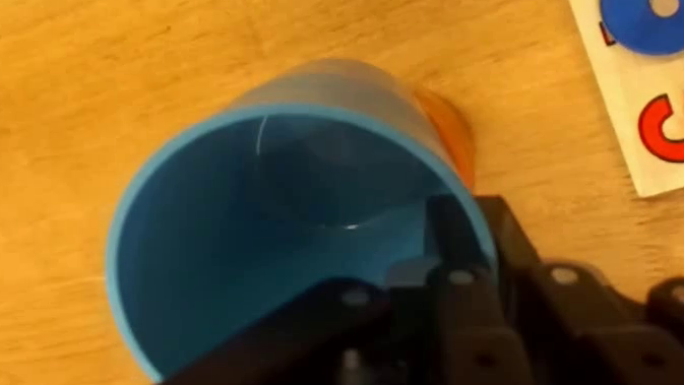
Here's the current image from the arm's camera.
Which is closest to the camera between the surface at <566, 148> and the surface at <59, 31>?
That's the surface at <566, 148>.
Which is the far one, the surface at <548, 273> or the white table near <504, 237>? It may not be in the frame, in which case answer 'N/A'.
N/A
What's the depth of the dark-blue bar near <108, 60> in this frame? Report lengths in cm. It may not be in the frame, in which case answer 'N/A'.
N/A
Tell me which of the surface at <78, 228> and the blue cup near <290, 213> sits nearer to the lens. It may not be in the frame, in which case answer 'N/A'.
That's the blue cup near <290, 213>.
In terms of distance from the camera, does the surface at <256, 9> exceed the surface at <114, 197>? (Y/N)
N
